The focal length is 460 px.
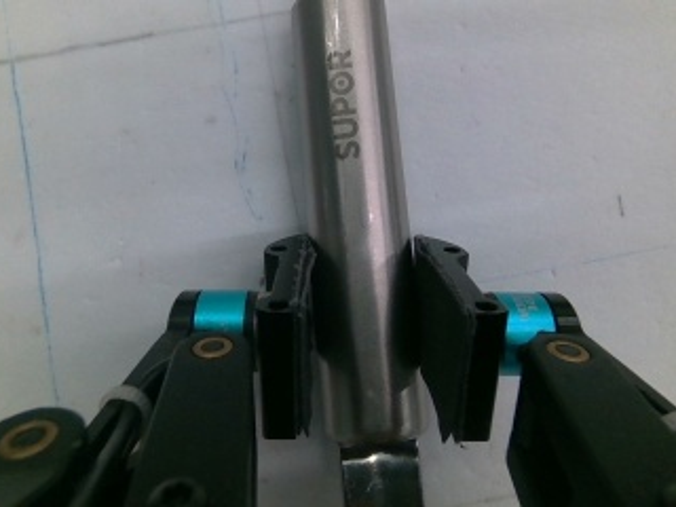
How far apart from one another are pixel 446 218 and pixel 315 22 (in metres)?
0.05

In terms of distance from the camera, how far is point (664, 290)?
0.12 meters

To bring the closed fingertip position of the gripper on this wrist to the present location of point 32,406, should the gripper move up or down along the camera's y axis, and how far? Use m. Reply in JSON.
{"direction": "down", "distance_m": 0.029}

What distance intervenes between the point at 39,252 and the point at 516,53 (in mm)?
130

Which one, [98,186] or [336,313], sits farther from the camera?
[98,186]

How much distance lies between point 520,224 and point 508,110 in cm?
2.9

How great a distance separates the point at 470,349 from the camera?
0.07 m

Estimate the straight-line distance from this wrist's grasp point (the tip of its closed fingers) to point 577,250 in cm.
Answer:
5.5

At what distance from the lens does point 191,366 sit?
6.3 cm

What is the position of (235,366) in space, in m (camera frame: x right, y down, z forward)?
(-0.014, 0.016, 0.064)

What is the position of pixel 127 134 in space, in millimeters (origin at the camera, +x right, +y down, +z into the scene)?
(-53, -30, 113)

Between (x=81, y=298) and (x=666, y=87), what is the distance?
156 millimetres

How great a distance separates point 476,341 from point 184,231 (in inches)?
2.92

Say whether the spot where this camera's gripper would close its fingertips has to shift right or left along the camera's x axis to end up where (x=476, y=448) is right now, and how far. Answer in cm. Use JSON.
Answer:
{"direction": "right", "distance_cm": 2.7}

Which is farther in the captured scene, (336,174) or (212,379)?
(336,174)

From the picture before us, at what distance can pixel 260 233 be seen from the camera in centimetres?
11.2

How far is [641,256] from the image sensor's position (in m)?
0.12

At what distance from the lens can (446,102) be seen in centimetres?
11.7

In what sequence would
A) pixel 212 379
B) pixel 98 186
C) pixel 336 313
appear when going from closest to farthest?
pixel 212 379 → pixel 336 313 → pixel 98 186

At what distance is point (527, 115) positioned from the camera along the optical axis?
118 mm

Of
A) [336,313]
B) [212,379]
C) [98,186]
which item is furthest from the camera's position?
[98,186]

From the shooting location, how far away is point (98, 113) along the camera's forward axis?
11.3 centimetres

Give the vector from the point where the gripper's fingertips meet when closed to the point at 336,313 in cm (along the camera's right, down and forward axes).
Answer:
(-0.5, 0.4, -2.8)

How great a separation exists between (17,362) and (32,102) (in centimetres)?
6.5

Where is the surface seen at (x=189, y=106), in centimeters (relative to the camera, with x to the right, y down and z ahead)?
(-3.8, -3.7, 11.4)

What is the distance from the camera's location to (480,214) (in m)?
0.12

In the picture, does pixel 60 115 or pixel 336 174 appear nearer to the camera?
pixel 336 174
